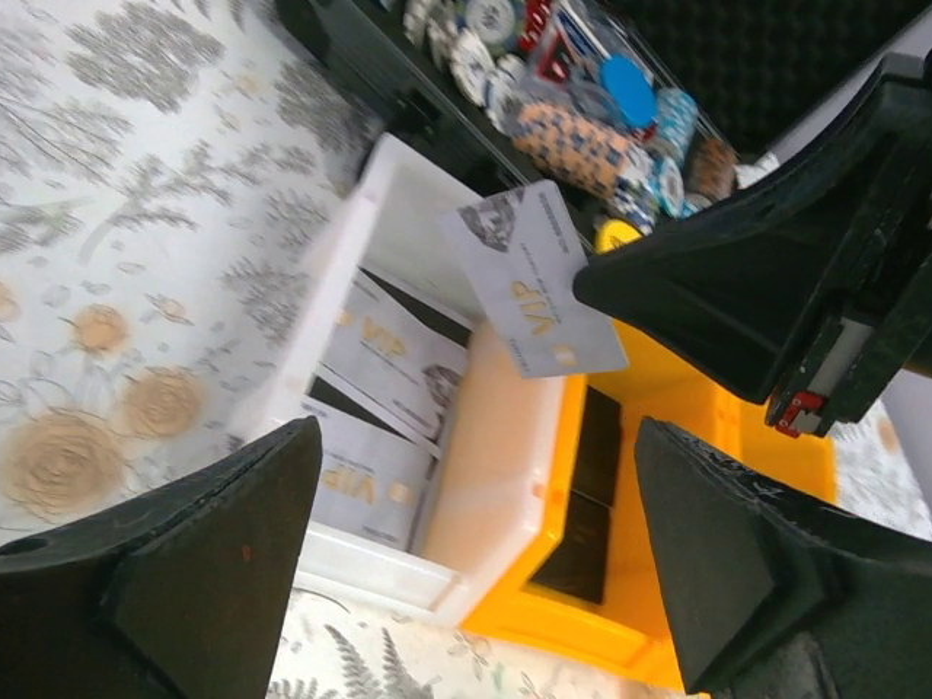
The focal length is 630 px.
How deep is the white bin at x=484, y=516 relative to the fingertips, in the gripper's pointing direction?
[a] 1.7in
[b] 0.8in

[a]

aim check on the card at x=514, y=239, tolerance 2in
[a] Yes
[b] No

[a]

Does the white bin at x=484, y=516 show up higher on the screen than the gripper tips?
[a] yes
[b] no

[b]

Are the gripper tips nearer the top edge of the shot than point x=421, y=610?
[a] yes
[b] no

[a]

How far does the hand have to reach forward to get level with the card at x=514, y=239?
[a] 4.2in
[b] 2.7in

[a]

